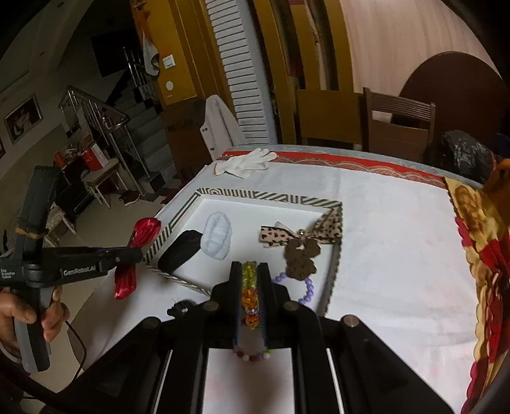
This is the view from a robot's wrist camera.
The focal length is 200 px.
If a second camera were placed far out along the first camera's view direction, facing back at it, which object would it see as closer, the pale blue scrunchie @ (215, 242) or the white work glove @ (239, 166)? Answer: The white work glove.
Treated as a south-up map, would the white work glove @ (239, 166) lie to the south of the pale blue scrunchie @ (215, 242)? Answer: Yes.
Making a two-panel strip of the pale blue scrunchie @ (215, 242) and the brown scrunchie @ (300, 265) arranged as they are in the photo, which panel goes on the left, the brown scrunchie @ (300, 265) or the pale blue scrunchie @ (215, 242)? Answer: The pale blue scrunchie.
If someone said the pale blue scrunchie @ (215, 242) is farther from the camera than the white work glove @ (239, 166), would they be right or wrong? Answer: Wrong.
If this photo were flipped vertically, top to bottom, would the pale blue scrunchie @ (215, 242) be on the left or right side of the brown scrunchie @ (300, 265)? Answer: Left.
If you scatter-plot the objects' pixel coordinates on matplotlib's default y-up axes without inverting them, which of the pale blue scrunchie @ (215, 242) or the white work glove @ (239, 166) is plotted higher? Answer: The pale blue scrunchie.
